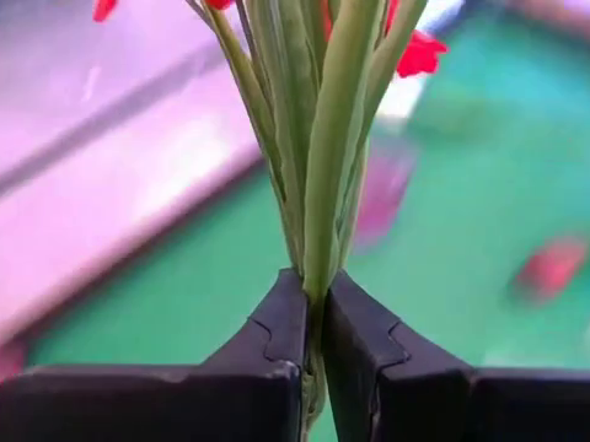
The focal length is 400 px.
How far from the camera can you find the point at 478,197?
442 mm

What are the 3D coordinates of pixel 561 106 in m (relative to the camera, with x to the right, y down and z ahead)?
(0.337, -0.146, 0.523)

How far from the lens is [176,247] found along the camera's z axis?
409mm

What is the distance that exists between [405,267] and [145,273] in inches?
10.14

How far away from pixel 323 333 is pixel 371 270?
1.015 ft

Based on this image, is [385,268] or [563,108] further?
[563,108]

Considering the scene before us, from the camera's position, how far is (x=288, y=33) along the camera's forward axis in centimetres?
8.7

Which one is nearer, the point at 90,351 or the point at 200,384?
the point at 200,384

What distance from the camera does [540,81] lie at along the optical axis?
1.809 feet

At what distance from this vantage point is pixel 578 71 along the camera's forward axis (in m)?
0.56

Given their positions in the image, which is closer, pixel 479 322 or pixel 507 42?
pixel 479 322

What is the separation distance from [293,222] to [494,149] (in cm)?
45.6

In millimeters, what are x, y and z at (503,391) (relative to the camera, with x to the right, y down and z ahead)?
(18, 15, 35)

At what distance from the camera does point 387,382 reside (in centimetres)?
5.5

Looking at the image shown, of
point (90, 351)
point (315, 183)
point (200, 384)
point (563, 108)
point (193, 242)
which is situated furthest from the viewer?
point (563, 108)

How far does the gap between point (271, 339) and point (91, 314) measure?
36.2cm

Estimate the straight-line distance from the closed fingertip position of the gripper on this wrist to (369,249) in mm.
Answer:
304

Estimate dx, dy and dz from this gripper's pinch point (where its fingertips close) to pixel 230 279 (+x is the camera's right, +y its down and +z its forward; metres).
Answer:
(-0.068, 0.037, 0.278)

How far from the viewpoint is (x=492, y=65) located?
22.48 inches

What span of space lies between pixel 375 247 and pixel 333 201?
12.91 inches

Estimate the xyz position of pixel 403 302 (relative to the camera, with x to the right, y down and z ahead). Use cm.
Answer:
(10.0, 7.6, 37.4)

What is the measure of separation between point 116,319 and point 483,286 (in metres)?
0.35

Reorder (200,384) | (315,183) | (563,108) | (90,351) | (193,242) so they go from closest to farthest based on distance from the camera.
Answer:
(200,384) < (315,183) < (90,351) < (193,242) < (563,108)

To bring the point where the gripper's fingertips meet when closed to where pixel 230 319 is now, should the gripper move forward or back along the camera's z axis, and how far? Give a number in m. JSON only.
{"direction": "forward", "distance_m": 0.256}

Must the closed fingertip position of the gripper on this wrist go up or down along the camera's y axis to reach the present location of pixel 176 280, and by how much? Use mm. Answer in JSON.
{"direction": "down", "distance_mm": 39}

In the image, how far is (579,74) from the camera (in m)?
0.56

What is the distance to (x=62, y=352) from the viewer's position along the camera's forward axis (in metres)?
0.35
